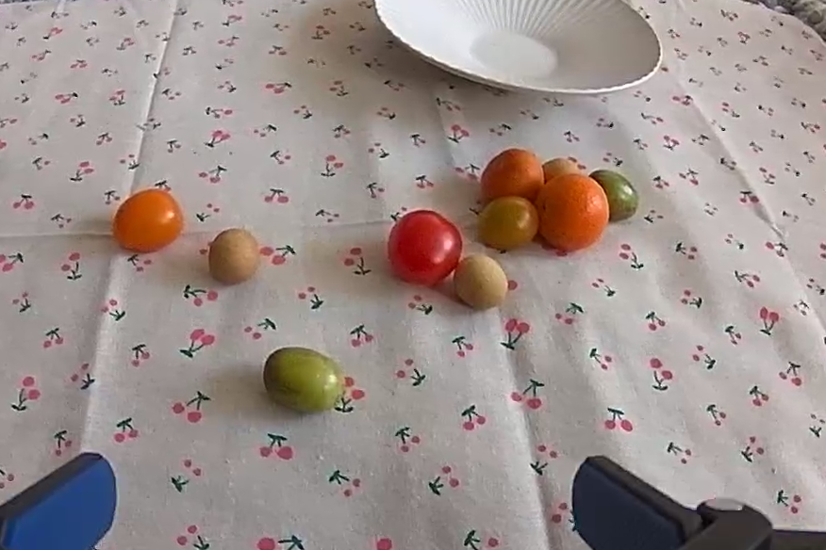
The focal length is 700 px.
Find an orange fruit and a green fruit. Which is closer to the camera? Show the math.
Orange fruit: pixel (570, 204), depth ≈ 35.1 cm
Green fruit: pixel (304, 379), depth ≈ 29.4 cm
Compare the depths: 29.4 < 35.1
Closer: green fruit
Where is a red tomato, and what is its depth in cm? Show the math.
Location: (424, 247)
Edge pixels: (424, 210), (424, 284)
Span in pixels = 284 - 210 = 74 px
Real span ≈ 3.7 cm
Depth = focal length * real span / span in pixels = 700 * 3.7 / 74 = 35.0 cm
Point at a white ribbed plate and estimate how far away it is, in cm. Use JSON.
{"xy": [503, 22], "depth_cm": 52.0}
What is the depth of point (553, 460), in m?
0.289
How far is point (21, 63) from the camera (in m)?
0.492
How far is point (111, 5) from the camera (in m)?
0.547
